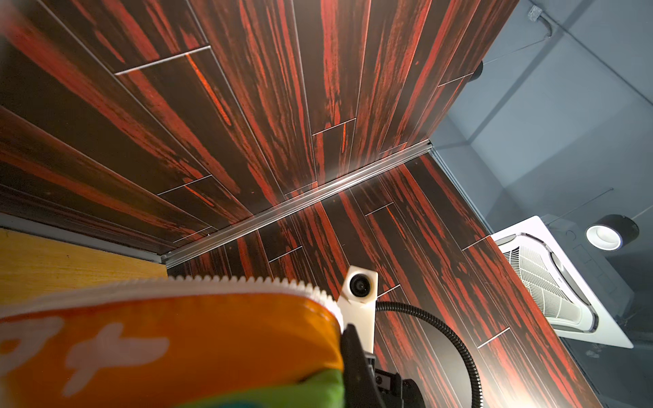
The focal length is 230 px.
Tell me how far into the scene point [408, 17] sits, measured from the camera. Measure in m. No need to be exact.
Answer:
Estimated at 0.37 meters.
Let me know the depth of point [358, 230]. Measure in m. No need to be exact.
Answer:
0.75 meters, roughly.
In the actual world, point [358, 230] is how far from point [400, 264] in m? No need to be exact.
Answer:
That's roughly 0.16 meters.
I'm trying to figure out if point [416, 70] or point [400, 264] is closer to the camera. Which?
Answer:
Point [416, 70] is nearer.
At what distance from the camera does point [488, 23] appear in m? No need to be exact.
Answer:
About 0.46 meters from the camera.
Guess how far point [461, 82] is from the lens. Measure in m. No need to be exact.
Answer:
That's 0.61 meters.
